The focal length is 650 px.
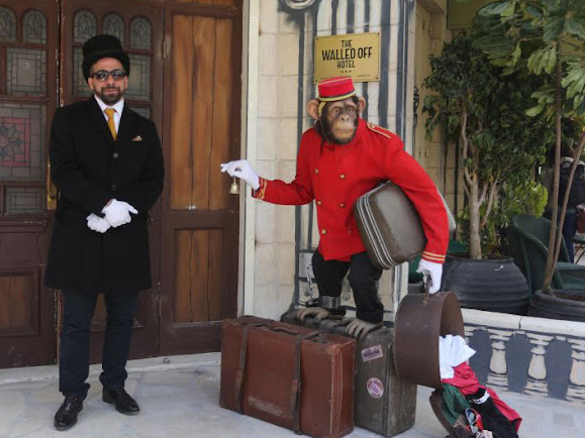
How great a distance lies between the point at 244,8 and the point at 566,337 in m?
2.77

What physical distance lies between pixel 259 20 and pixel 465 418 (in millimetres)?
2593

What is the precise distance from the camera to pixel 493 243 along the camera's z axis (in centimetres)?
531

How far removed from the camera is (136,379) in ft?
12.5

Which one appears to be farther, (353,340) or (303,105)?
(303,105)

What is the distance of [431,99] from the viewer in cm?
466

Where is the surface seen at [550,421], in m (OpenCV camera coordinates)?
(1.33, 1.04, 3.36)

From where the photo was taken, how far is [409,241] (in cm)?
292

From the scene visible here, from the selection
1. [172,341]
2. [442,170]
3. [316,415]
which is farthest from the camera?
[442,170]

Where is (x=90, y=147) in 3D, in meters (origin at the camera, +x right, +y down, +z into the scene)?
(-0.97, -0.34, 3.11)

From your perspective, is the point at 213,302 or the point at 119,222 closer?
the point at 119,222

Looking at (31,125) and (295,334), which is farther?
(31,125)

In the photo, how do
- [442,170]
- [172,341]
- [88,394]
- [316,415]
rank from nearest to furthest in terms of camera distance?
1. [316,415]
2. [88,394]
3. [172,341]
4. [442,170]

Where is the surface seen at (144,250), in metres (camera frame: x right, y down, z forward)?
(-0.75, 0.16, 3.29)

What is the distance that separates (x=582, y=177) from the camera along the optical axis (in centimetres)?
707

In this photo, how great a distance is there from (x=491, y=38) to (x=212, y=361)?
2.66m

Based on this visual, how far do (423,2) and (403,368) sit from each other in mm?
3666

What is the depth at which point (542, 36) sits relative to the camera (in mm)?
3876

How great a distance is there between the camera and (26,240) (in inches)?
152

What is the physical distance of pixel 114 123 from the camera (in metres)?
3.21

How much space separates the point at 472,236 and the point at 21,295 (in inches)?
117

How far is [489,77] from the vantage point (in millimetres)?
4411

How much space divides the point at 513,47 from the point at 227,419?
272 centimetres
